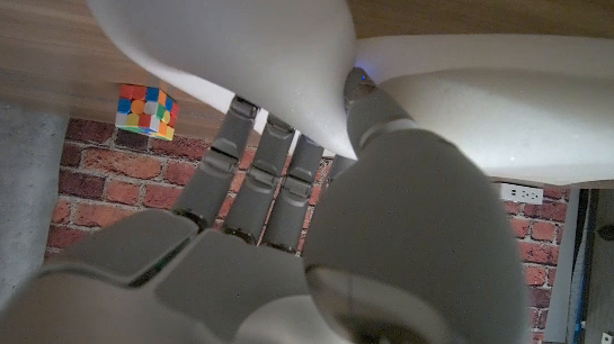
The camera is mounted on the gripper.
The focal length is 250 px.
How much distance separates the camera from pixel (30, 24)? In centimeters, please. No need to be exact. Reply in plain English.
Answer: Measured from the camera, pixel (30, 24) is 23 cm away.
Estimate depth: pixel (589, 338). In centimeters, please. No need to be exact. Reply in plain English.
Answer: The picture puts pixel (589, 338) at a depth of 147 cm.
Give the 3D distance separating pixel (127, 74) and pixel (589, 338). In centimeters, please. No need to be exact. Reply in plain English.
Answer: The real-world distance between pixel (127, 74) and pixel (589, 338) is approximately 243 cm.
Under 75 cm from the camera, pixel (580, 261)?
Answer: No.
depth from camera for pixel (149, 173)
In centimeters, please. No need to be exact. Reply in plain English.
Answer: The depth of pixel (149, 173) is 69 cm.
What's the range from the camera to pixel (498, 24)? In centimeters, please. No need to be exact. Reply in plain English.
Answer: The distance from the camera to pixel (498, 24) is 16 cm.
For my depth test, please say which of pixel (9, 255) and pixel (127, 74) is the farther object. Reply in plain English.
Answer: Between pixel (9, 255) and pixel (127, 74), the one lying at greater depth is pixel (9, 255).
